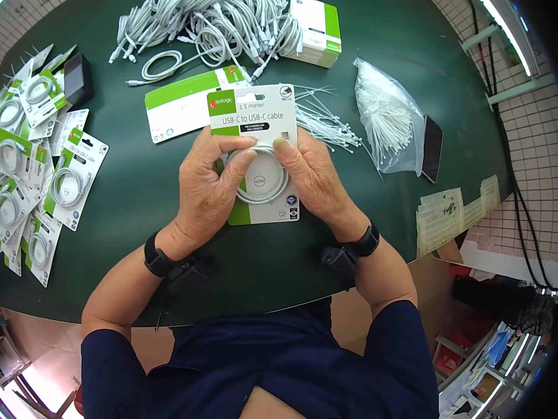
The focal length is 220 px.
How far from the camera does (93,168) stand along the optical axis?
27.1 centimetres

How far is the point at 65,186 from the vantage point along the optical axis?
24.9 centimetres

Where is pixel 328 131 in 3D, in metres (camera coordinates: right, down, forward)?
(0.091, -0.136, 0.355)

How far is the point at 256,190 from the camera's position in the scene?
0.27 metres

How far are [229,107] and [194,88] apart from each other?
0.16m

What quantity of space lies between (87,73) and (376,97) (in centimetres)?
62.9

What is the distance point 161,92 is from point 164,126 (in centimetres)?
7.5

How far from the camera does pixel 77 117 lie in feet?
0.81

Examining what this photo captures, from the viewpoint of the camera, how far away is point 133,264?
0.23 meters

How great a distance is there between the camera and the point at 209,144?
0.683ft

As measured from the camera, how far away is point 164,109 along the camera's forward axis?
11.86 inches

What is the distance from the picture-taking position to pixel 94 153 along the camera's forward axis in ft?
0.89

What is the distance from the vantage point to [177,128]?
30.4 cm

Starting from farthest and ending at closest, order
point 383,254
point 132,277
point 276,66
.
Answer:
point 276,66 > point 383,254 > point 132,277

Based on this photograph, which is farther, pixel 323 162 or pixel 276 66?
pixel 276 66

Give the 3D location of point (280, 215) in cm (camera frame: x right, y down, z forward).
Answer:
(0.3, 0.9, 29.5)

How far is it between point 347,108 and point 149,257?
42.1 centimetres

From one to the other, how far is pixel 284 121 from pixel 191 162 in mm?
115

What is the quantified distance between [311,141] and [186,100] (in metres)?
0.23

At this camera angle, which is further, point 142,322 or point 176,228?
point 142,322

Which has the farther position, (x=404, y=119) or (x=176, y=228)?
(x=404, y=119)

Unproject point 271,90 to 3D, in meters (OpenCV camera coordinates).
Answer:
(-0.005, -0.135, 0.217)

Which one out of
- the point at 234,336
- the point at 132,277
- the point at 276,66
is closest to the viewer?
the point at 132,277
